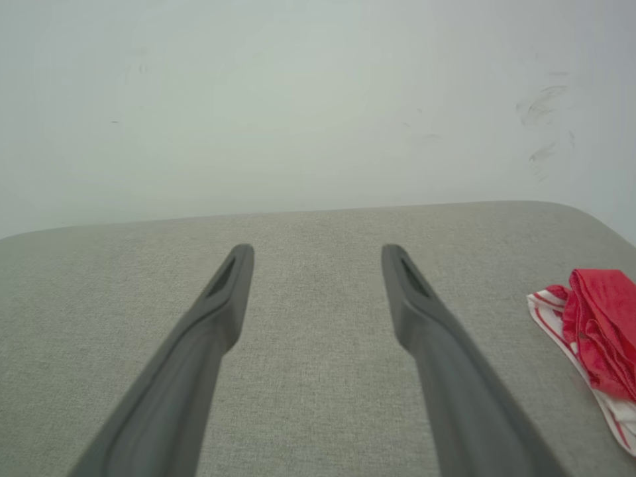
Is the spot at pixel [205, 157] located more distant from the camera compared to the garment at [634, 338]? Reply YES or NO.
YES
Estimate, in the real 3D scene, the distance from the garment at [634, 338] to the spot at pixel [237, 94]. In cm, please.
I get 66.6cm.
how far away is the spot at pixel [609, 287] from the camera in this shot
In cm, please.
It's about 26.4cm away.
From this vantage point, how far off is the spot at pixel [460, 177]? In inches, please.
Estimated at 26.7in.
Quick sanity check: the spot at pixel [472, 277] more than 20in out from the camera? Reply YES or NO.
NO
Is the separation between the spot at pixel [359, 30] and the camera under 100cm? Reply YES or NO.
YES
